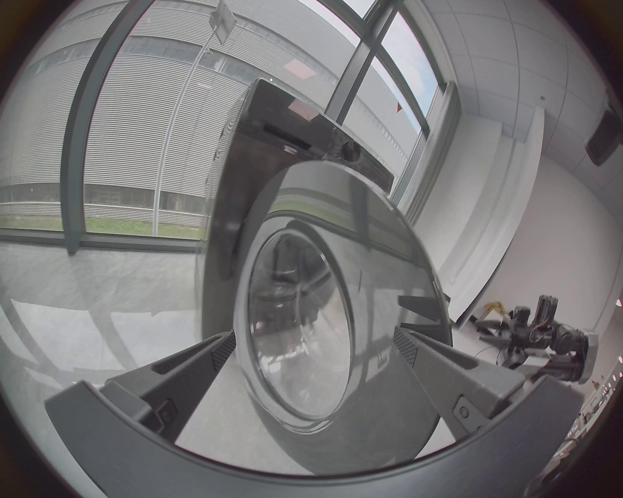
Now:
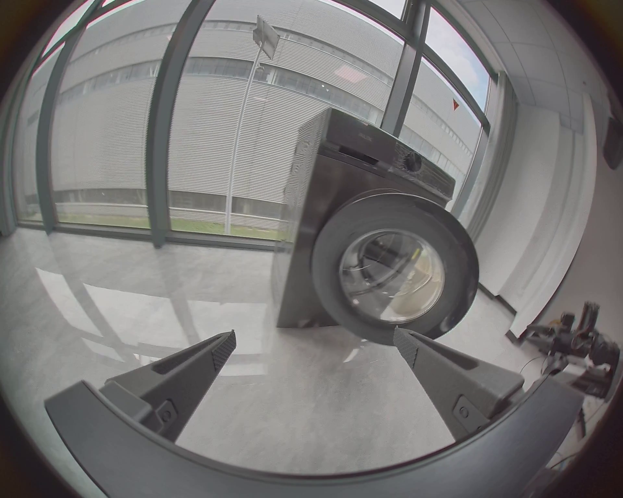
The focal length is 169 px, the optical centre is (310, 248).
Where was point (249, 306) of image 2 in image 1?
[172, 319]
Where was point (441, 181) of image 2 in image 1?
[380, 175]
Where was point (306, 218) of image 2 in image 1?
[220, 210]
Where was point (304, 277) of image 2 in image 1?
[226, 283]
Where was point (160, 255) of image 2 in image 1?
[75, 264]
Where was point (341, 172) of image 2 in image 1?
[264, 156]
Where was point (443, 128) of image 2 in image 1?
[384, 130]
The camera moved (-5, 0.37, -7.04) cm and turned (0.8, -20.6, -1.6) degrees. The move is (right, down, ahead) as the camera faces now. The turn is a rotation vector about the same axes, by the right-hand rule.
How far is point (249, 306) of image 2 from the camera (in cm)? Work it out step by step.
In image 1: (172, 319)
Lens distortion: too large to triangulate
Depth ≈ 78.4 cm
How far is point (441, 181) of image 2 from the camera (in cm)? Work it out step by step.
In image 1: (380, 175)
Lens distortion: too large to triangulate
Depth ≈ 49.4 cm
